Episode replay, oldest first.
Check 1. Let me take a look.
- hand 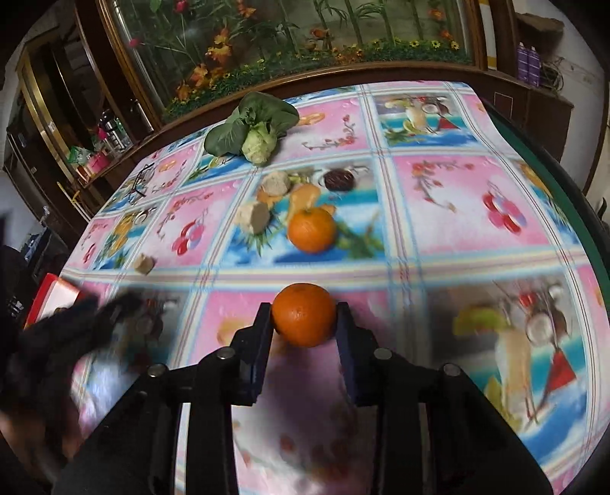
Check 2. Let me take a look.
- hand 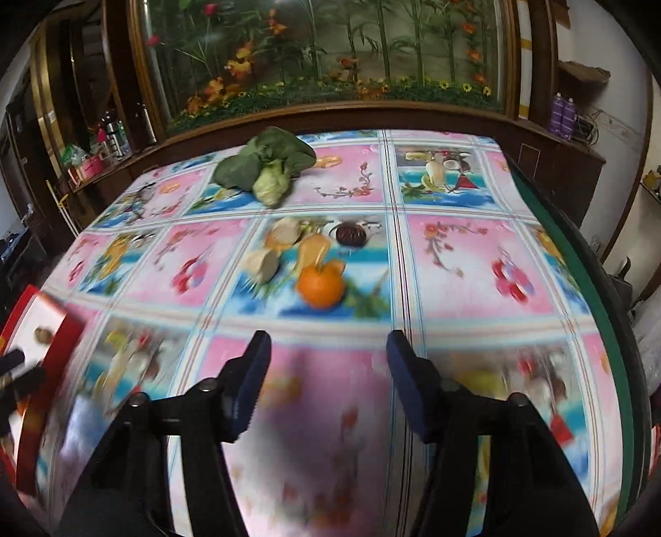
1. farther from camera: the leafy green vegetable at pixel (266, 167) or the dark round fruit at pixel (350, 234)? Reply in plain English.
Between the leafy green vegetable at pixel (266, 167) and the dark round fruit at pixel (350, 234), the greater distance from the camera belongs to the leafy green vegetable.
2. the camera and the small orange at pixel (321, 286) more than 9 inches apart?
nope
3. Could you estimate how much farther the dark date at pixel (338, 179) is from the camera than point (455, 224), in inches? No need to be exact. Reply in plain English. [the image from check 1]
Measured from the camera, the dark date at pixel (338, 179) sits behind point (455, 224) by 2 inches.
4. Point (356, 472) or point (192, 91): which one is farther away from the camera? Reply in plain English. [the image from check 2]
In terms of distance to the camera, between point (356, 472) and point (192, 91) the larger belongs to point (192, 91).
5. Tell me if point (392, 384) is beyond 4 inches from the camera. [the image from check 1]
nope
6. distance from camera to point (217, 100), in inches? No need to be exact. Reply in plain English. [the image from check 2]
The distance between the lens and point (217, 100) is 36 inches.
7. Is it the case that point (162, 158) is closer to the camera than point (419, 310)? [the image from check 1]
nope
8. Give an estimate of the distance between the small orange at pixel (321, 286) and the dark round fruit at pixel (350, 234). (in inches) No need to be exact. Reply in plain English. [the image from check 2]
The estimated distance from the dark round fruit at pixel (350, 234) to the small orange at pixel (321, 286) is 3 inches.
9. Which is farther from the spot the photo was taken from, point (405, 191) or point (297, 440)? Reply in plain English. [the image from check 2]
Between point (297, 440) and point (405, 191), the one that lies farther from the camera is point (405, 191).
